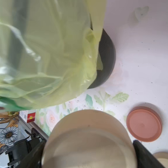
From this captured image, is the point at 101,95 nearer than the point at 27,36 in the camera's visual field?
No

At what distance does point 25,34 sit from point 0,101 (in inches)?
2.55

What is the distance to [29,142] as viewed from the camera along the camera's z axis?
49.0cm

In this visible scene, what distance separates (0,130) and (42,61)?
798mm

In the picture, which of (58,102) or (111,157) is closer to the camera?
(111,157)

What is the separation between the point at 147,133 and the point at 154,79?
0.13 meters

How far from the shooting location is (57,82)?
0.12 metres

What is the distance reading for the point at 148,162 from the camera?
0.06 meters

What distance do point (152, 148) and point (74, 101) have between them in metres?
0.29

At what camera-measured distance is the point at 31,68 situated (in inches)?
3.71

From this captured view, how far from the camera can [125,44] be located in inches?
11.39

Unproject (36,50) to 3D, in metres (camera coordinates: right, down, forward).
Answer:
(-0.042, -0.027, 0.091)

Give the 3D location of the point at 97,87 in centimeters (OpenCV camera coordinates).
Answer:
(4.8, 1.4, 34.5)

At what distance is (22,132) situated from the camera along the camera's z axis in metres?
0.67

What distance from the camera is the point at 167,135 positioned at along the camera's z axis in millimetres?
226

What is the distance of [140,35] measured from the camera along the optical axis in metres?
0.27

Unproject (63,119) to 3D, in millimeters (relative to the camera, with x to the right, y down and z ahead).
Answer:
(-17, 29, 84)

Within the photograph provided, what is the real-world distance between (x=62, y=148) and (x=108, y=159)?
3.6 cm

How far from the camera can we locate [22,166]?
6.5 centimetres

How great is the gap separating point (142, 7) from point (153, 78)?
181 mm

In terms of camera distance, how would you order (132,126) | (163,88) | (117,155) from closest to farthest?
(117,155), (163,88), (132,126)

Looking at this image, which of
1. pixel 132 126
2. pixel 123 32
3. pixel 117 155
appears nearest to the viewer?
pixel 117 155

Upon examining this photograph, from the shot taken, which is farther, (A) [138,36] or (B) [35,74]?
(A) [138,36]
